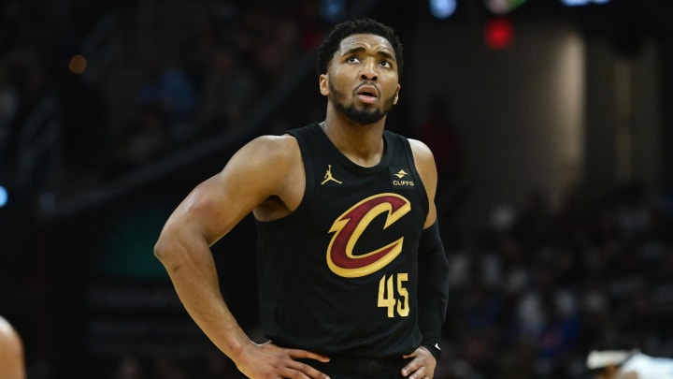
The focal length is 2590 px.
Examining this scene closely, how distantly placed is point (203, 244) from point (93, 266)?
1970 cm

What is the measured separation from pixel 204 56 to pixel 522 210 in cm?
428

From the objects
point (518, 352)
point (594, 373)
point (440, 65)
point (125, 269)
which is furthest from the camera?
point (440, 65)

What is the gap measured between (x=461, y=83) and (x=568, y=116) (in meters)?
1.47

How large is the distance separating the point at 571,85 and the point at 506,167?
1380mm

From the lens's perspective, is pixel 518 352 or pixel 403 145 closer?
pixel 403 145

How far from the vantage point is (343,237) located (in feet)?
31.8

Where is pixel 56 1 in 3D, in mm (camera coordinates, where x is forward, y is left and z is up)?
(34500, 3732, 2504)

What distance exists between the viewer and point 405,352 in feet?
32.4

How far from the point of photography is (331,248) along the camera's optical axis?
964cm

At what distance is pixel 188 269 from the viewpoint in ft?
30.4

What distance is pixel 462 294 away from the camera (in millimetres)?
27516

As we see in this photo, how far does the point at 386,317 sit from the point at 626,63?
79.8 feet

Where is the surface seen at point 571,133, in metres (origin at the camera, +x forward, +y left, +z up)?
(34.00, -3.09, 0.74)

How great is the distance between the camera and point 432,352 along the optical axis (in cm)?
1032

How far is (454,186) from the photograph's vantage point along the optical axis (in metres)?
31.9

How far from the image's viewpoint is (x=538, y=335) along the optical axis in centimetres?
2500

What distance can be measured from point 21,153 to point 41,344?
2554 mm

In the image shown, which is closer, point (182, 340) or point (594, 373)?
point (594, 373)

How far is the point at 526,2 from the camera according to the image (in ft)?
98.1

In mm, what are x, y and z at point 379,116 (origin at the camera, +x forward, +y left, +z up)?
(9898, -163, 279)

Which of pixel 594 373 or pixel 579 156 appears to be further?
pixel 579 156

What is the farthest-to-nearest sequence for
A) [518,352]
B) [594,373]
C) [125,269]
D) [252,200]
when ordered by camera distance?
[125,269], [518,352], [594,373], [252,200]
